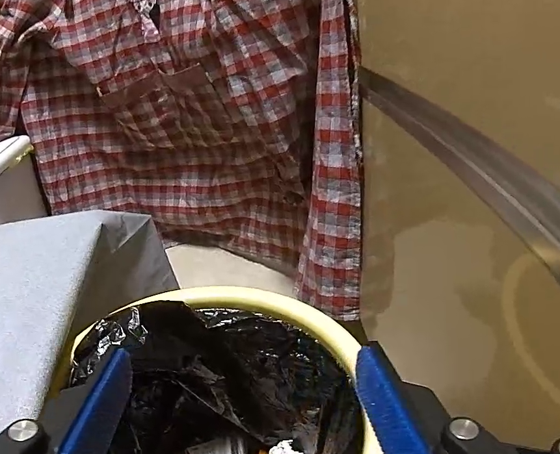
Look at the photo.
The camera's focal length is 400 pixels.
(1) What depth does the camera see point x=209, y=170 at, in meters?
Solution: 0.816
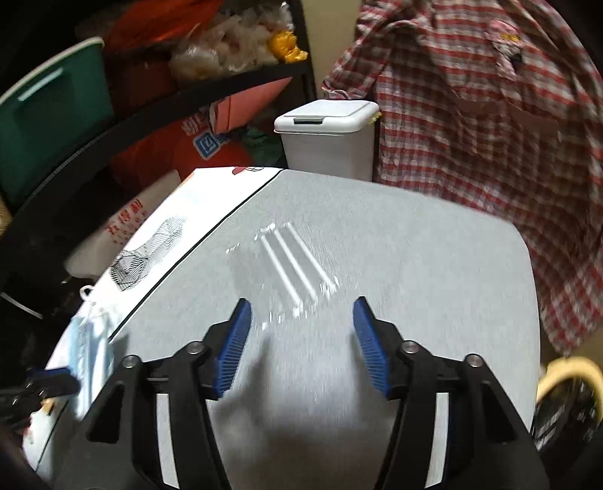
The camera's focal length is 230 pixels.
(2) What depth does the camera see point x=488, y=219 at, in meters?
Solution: 0.203
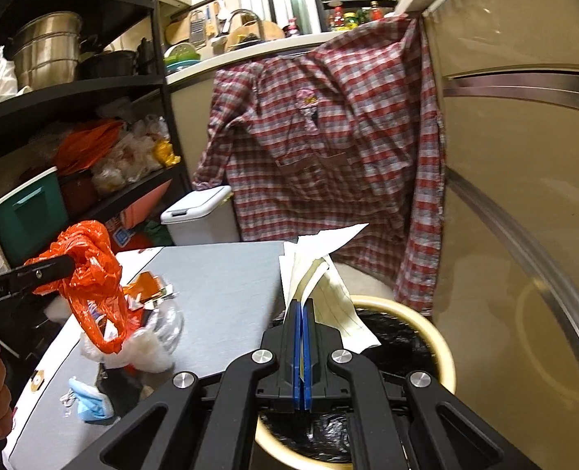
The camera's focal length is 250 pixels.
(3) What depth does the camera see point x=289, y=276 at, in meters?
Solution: 0.144
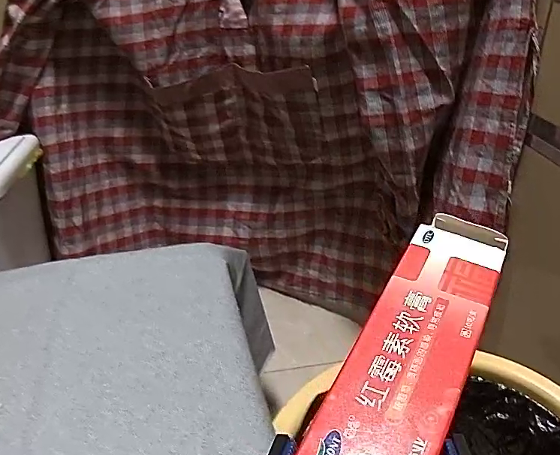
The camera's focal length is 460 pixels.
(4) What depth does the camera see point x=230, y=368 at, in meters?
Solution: 0.299
